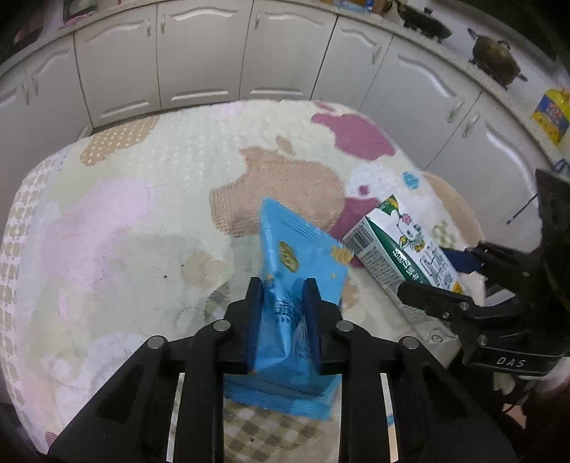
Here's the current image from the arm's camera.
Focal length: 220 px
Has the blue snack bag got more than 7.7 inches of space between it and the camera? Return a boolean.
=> false
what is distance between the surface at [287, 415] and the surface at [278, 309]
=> I'd say 3.2 inches.
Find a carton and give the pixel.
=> [399, 242]
